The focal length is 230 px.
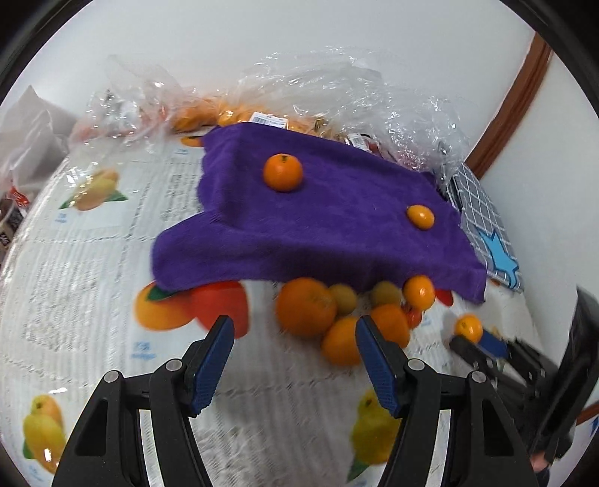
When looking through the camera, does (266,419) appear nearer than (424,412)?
No

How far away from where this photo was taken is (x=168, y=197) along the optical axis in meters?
0.193

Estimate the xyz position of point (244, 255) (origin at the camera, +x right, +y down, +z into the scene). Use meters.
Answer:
(-0.035, -0.003, 0.153)

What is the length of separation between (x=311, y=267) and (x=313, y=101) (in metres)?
0.325

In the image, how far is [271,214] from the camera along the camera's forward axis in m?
0.215

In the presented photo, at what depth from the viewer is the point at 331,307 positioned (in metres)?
0.147

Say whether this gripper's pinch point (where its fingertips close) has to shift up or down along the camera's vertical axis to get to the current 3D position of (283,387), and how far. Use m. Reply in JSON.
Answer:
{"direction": "down", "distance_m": 0.047}

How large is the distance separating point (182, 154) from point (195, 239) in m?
0.173

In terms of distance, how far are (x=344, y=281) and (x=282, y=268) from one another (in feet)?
0.169

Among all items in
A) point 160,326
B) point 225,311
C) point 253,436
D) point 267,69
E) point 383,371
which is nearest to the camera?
point 383,371

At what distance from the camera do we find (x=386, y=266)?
7.08 inches

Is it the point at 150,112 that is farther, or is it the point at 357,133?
the point at 357,133

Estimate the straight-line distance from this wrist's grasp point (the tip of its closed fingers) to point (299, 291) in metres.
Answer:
0.020

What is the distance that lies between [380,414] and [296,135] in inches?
12.86

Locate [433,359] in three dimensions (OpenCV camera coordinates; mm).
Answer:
(130, 95, 174)

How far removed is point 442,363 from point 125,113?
0.455m

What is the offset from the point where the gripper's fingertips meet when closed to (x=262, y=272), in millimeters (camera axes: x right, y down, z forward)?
(-25, -25, 37)

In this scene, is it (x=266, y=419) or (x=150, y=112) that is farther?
(x=150, y=112)

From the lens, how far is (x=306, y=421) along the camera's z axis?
0.392ft

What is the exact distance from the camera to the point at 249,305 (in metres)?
0.158

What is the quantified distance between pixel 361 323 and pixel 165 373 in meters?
0.086

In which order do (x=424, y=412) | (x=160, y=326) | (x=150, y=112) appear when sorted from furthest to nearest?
(x=150, y=112)
(x=160, y=326)
(x=424, y=412)

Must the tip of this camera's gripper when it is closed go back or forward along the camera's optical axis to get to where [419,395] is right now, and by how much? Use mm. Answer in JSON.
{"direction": "back", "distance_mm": 75}

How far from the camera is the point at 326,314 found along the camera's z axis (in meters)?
0.143

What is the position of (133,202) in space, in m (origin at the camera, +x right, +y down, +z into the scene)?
(-0.157, -0.055, 0.176)

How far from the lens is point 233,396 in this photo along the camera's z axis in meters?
0.118

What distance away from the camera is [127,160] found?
0.669 feet
